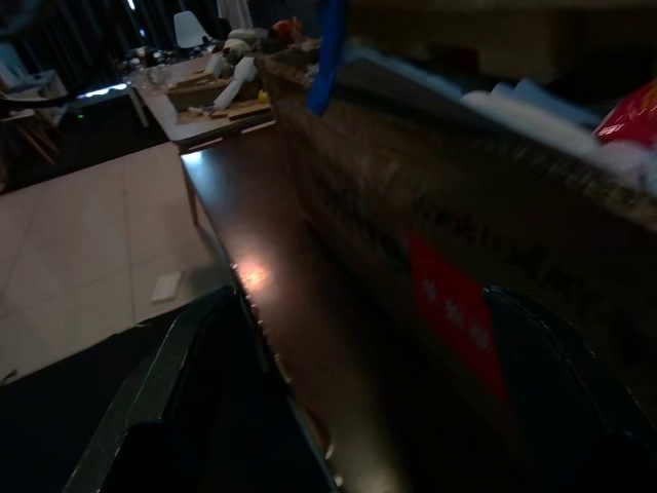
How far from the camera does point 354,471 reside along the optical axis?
0.233m

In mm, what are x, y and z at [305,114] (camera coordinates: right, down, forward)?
(-17, -89, 294)

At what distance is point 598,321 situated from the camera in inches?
4.73

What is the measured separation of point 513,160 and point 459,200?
40 millimetres

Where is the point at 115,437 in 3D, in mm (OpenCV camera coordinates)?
(-33, 30, 64)

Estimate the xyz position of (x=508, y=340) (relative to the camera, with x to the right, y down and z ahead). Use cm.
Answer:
(4.3, 2.4, 9.8)

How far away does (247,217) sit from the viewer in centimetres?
52.1

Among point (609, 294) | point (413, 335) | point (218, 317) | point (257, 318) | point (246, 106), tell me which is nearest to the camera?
point (218, 317)

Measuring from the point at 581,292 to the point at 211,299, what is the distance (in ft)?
0.341

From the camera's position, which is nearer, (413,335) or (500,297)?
(500,297)

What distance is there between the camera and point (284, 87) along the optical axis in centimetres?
31.8

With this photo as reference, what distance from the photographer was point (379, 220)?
251 millimetres

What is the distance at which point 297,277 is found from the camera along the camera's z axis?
40.2cm

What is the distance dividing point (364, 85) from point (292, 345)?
20.7 cm

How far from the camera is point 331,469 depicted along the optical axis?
0.236 meters

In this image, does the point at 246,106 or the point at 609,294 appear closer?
the point at 609,294

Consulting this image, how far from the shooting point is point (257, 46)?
36.12 inches

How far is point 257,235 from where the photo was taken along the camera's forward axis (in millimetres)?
481

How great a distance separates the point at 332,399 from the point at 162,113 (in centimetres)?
85.7

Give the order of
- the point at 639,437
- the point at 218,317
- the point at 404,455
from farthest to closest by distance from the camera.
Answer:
the point at 404,455
the point at 218,317
the point at 639,437

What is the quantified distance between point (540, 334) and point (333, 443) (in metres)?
0.202

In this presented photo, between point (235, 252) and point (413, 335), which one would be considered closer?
point (413, 335)

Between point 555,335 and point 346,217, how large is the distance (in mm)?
250
